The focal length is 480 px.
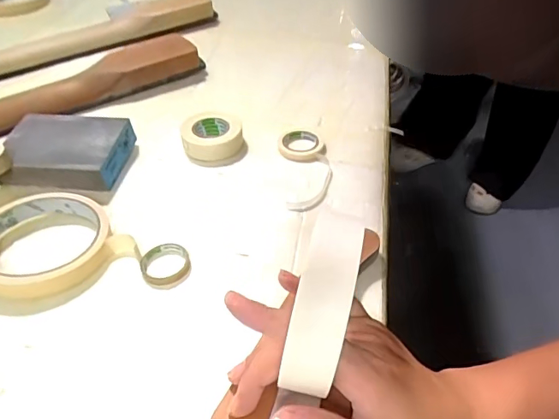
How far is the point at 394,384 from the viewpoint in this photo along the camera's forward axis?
22.9 centimetres

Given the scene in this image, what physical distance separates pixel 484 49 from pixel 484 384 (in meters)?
0.834

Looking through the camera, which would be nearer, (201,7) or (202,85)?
(202,85)

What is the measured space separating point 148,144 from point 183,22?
0.771 ft

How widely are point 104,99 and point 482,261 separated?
1.284 meters

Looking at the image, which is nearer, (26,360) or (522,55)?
(26,360)

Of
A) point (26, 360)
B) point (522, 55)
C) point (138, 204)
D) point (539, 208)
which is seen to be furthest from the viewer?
point (539, 208)

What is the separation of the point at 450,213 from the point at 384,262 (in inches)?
46.18

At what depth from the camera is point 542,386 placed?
0.910ft

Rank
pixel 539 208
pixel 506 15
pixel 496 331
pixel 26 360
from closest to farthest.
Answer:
pixel 26 360
pixel 506 15
pixel 539 208
pixel 496 331

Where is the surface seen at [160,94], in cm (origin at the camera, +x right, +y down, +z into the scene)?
(-12.7, -12.3, 52.1)

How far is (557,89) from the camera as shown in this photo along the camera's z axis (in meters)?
1.095

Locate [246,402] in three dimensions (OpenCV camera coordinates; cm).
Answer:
(-1.7, 10.1, 25.2)

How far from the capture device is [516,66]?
1.008m

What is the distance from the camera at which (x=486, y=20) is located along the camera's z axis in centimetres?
83.6

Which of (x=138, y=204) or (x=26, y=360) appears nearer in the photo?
(x=26, y=360)

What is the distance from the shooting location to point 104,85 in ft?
1.680

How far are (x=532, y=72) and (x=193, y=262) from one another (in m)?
0.980

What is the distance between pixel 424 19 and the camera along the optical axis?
2.427 feet

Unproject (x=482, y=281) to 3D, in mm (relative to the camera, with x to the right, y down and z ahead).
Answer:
(652, 233, 1489)

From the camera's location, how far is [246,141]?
18.24 inches

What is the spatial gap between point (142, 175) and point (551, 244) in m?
1.399

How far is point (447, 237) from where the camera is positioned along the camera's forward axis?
1.436 meters
